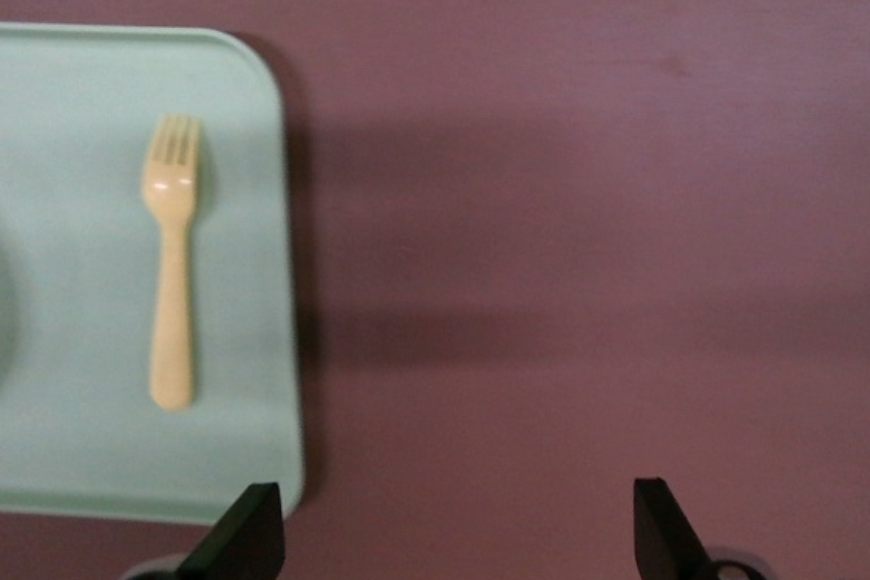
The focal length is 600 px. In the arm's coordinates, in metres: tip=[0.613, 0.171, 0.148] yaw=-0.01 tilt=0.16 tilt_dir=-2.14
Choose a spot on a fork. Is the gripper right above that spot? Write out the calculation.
Fork: at (173, 149)
Going straight down, the gripper lands at: (498, 317)
Offset right in the picture ≈ -0.155 m
Offset up in the picture ≈ 0.086 m
Picture right, in the arm's axes = (cos(yaw), sin(yaw)) = (cos(-0.01), sin(-0.01)) = (1.000, -0.010)
Picture up, in the arm's axes = (-sin(yaw), cos(yaw)) = (0.010, 1.000)
Move = offset right × picture right + offset up × picture up = -0.155 × (1.000, -0.010) + 0.086 × (0.010, 1.000) = (-0.154, 0.088) m
Goal = tip + move = (0.613, 0.171) + (-0.154, 0.088) = (0.459, 0.259) m
Length of the move = √((-0.154)² + 0.088²) = 0.177 m
Lined up (within 0.02 m)? 0.177 ≥ 0.02, so no
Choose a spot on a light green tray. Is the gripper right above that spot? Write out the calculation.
Light green tray: at (87, 446)
Going straight down, the gripper lands at: (498, 317)
Offset right in the picture ≈ -0.233 m
Offset up in the picture ≈ -0.078 m
Picture right, in the arm's axes = (cos(yaw), sin(yaw)) = (cos(-0.01), sin(-0.01)) = (1.000, -0.010)
Picture up, in the arm's axes = (-sin(yaw), cos(yaw)) = (0.010, 1.000)
Move = offset right × picture right + offset up × picture up = -0.233 × (1.000, -0.010) + (-0.078) × (0.010, 1.000) = (-0.234, -0.076) m
Goal = tip + move = (0.613, 0.171) + (-0.234, -0.076) = (0.379, 0.095) m
Length of the move = √((-0.234)² + (-0.076)²) = 0.246 m
Lined up (within 0.02 m)? 0.246 ≥ 0.02, so no
